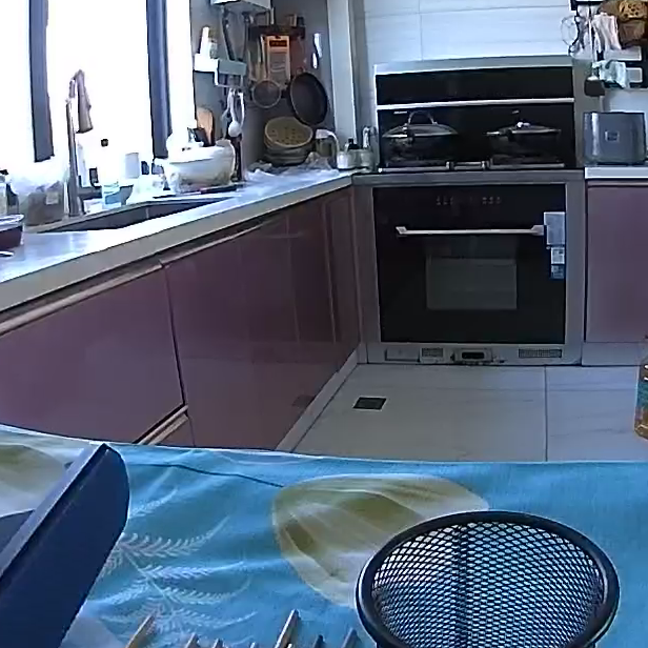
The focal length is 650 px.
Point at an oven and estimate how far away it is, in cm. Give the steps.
Pixel: (472, 265)
Opposite edges: (361, 266), (583, 266)
Span in the image = 583 - 361 = 222 px
True span ~ 87.4 cm
Distance from the camera = focal length * true span / span in the image = 650 * 87.4 / 222 = 255.9 cm
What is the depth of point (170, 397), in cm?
124.0
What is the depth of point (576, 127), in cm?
263.4
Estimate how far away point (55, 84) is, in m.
1.79
